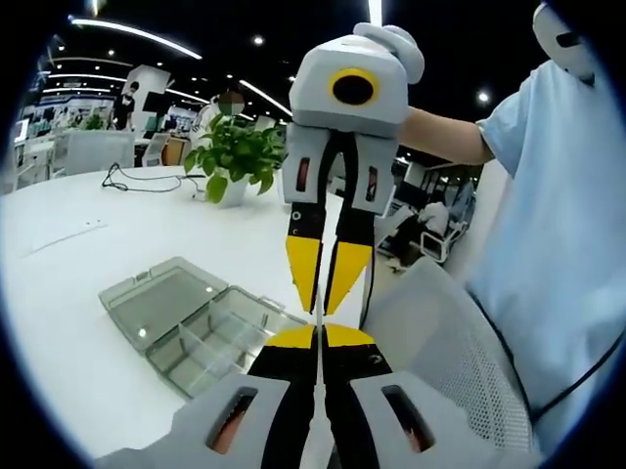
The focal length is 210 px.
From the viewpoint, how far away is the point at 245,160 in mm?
594

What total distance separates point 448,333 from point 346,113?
26.7 centimetres

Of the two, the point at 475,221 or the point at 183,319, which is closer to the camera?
the point at 183,319

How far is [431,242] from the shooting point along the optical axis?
2.284 m

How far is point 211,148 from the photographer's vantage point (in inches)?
21.95

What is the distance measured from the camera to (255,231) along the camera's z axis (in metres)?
0.560

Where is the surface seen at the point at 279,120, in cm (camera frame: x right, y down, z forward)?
(-102.1, -297.9, 479.3)

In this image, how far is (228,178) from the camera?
59.3 centimetres

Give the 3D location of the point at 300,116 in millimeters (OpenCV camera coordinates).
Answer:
(-12, -80, 124)

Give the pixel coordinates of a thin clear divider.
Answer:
(318, 318)

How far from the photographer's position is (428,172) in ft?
16.637

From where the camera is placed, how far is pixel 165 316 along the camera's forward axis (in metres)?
0.178

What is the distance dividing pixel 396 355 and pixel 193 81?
6104 millimetres

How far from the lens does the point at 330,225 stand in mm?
847

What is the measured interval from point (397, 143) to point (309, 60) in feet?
0.283

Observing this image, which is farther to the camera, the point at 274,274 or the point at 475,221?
the point at 475,221

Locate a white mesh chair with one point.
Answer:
(441, 343)

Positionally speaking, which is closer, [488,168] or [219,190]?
[219,190]

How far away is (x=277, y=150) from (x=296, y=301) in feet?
1.696
